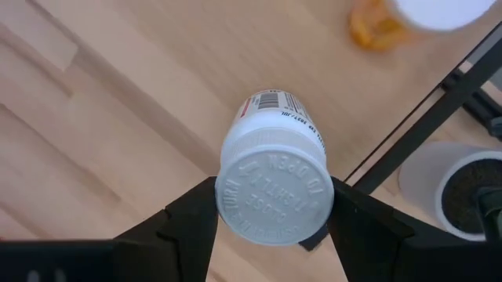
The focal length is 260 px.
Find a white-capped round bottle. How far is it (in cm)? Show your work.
Position in the image: (274, 184)
Opposite edges: (221, 167), (325, 167)
Span in pixels = 325 - 221 = 104 px
Actual span ≈ 3.6 cm
Depth = focal length · actual span / span in pixels = 260 · 3.6 / 104 = 9.0 cm
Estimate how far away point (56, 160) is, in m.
0.362
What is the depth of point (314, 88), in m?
0.180
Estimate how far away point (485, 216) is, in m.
0.225
